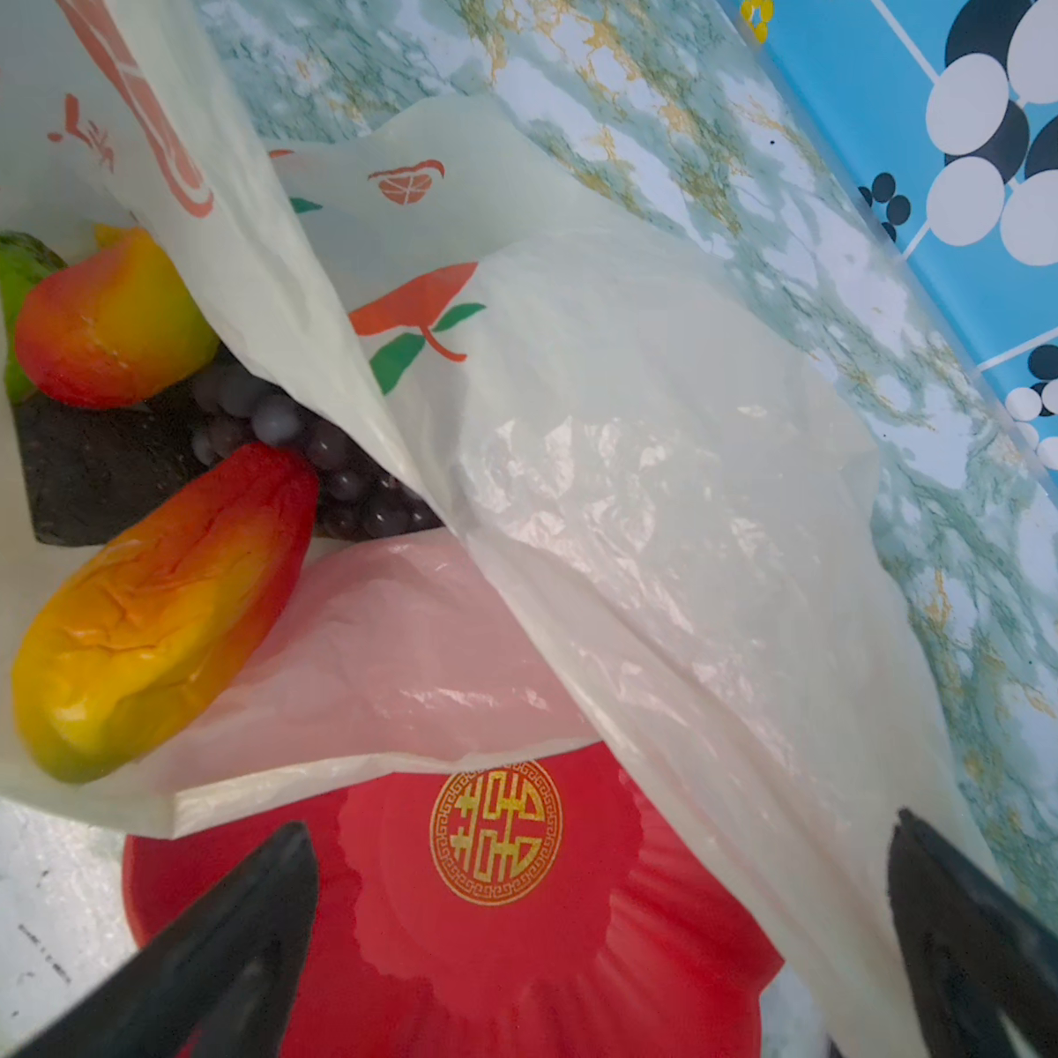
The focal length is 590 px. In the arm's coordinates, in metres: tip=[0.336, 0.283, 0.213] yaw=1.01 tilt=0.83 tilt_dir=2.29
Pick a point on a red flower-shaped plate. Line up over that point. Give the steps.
Red flower-shaped plate: pixel (512, 963)
Going straight down, the gripper lands at: (466, 767)
Offset right in the picture ≈ 0.025 m
Offset up in the picture ≈ -0.074 m
Picture right, in the arm's axes = (cos(yaw), sin(yaw)) = (cos(1.01), sin(1.01)) = (0.532, 0.847)
Picture up, in the arm's axes = (-sin(yaw), cos(yaw)) = (-0.847, 0.532)
Move = offset right × picture right + offset up × picture up = 0.025 × (0.532, 0.847) + (-0.074) × (-0.847, 0.532) = (0.076, -0.018) m
Target = tip + move = (0.336, 0.283) + (0.076, -0.018) = (0.412, 0.265) m
Distance to move = √(0.076² + (-0.018)²) = 0.078 m
Lined up before the move (within 0.02 m)? 0.078 ≥ 0.02, so no
